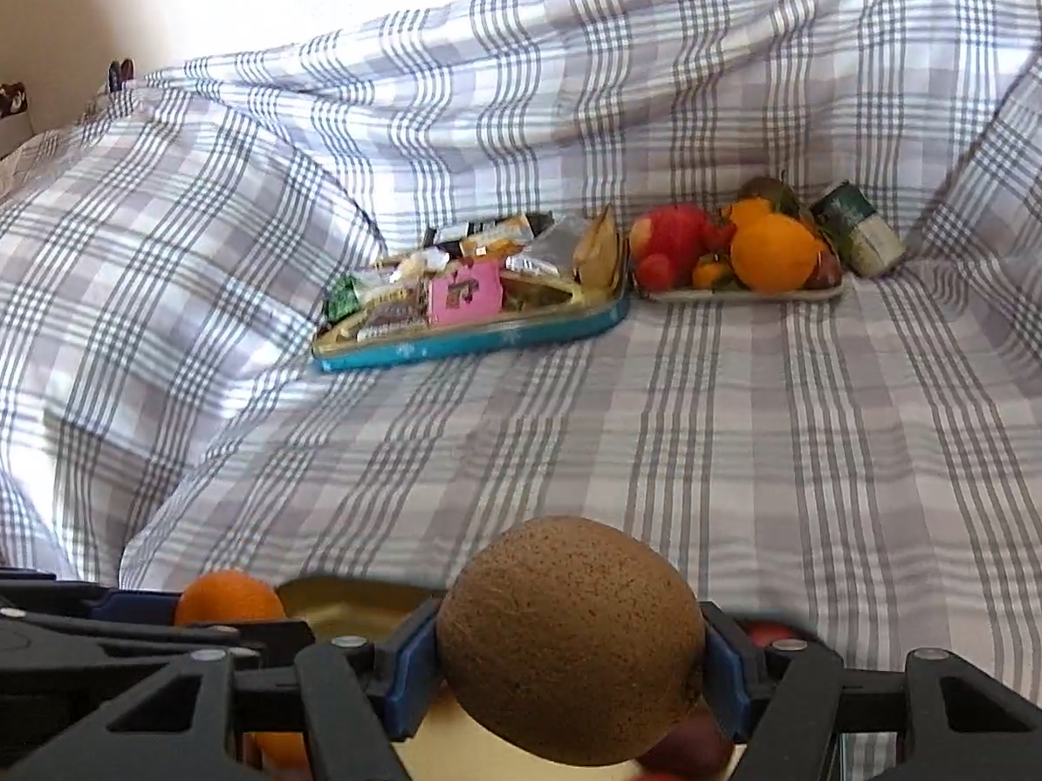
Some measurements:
1. To pick up the brown kiwi, how wide is it across?
approx. 5.0 centimetres
